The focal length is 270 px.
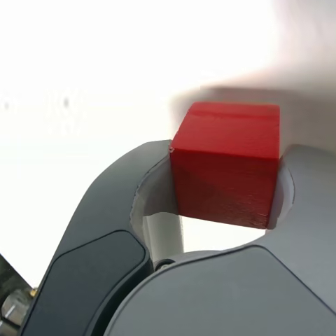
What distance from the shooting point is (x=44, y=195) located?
278mm

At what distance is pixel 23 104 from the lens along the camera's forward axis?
8.06 inches

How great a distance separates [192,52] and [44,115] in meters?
0.12

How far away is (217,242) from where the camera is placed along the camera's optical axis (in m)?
0.23

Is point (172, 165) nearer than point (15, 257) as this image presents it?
Yes

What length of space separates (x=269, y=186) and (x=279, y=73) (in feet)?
0.21

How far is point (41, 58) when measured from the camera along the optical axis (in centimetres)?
17.3

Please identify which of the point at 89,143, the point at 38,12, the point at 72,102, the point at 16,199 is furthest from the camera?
the point at 16,199

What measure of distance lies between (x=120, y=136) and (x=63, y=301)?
141 millimetres

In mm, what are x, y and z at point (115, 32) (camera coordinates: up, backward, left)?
(72, -146, 28)

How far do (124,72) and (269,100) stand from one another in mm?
83

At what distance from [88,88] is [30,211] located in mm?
199

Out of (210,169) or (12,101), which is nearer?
(210,169)

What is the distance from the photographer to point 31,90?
0.632 ft

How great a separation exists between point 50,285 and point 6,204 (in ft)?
0.99

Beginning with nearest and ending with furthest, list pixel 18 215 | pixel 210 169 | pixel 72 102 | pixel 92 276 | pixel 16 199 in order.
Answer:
pixel 92 276
pixel 210 169
pixel 72 102
pixel 16 199
pixel 18 215

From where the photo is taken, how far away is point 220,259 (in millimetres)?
61

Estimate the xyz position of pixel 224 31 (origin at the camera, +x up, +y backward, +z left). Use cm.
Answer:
(6.4, -12.8, -2.7)

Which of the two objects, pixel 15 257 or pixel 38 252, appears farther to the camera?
pixel 15 257

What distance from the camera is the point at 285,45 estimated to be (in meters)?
0.12

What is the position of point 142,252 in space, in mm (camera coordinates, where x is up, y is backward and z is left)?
(-21, -70, 6)

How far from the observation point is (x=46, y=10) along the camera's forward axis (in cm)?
15.1

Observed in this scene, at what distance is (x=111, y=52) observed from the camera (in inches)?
6.05
